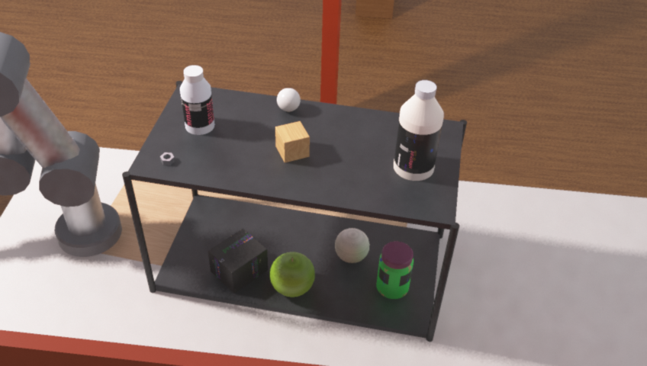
The scene depth at the nut at 167,156 is 114 cm.
The distance from the block at 292,142 to the ball at 288,100 is 12 cm.
Weighing pixel 449,112 against the bottle at 419,133 for camera distance, the nearer is the bottle at 419,133.
The distance of the nut at 167,156 from the bottle at 419,133 is about 41 cm.
